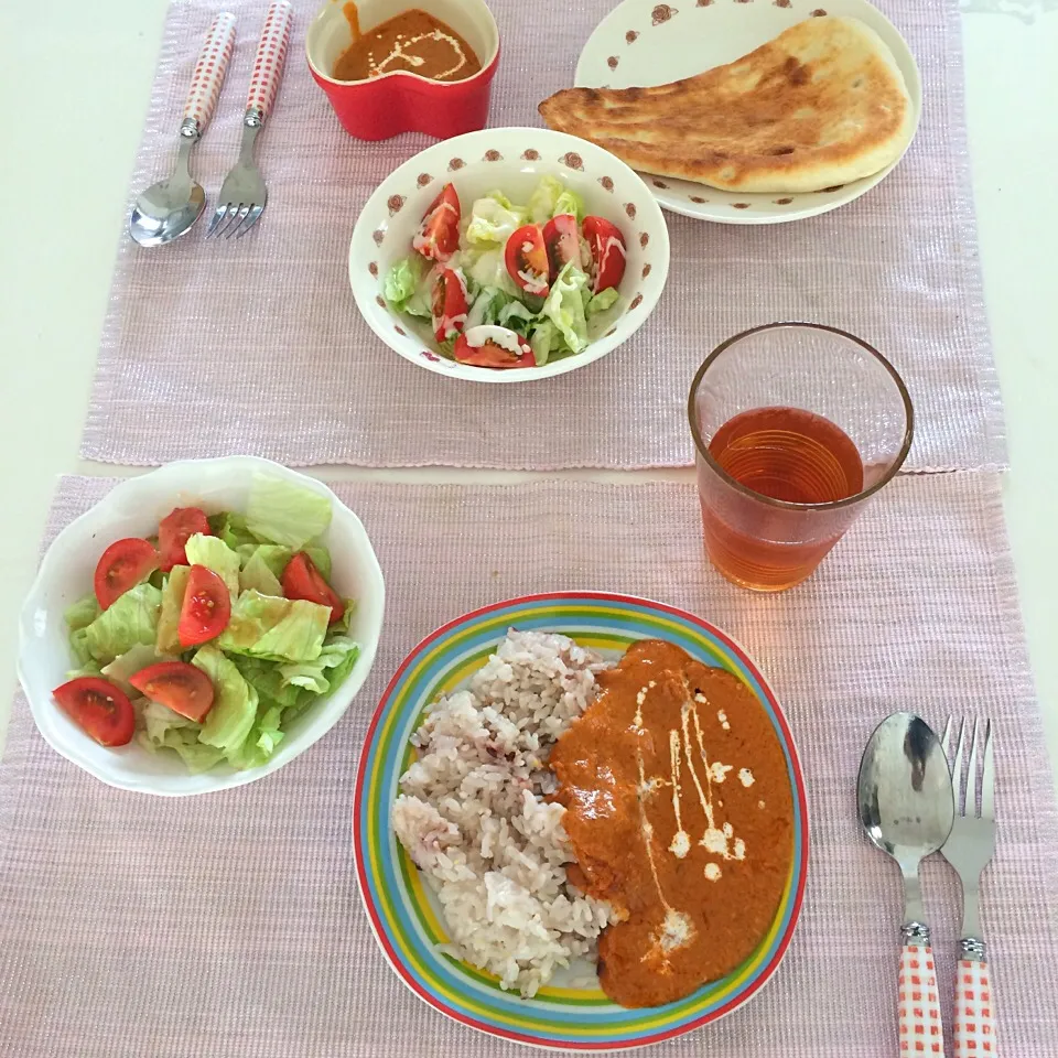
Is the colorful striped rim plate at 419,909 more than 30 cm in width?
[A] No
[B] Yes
[A] No
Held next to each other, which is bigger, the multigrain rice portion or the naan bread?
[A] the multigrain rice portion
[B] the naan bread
[B] the naan bread
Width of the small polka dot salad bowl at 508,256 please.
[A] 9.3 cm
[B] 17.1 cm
[B] 17.1 cm
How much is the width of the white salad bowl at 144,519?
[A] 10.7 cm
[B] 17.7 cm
[B] 17.7 cm
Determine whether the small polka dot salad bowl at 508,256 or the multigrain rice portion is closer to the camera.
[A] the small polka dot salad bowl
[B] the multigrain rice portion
[B] the multigrain rice portion
